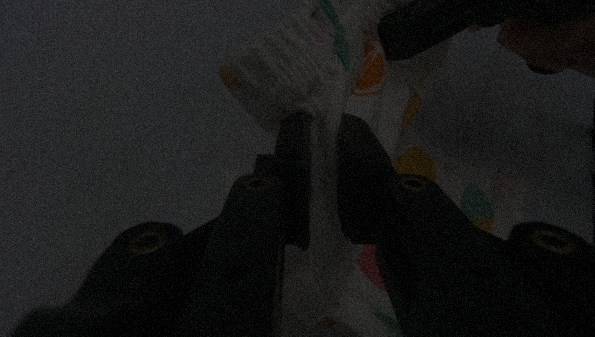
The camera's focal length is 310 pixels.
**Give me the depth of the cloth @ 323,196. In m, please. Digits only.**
0.10

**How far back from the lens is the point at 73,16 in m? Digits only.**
0.20

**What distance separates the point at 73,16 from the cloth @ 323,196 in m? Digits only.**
0.22

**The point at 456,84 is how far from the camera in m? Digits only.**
0.27

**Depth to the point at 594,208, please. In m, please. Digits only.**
0.23

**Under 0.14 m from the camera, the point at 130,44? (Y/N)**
N

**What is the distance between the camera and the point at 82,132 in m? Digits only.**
0.17

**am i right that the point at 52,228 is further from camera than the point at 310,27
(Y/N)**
Y

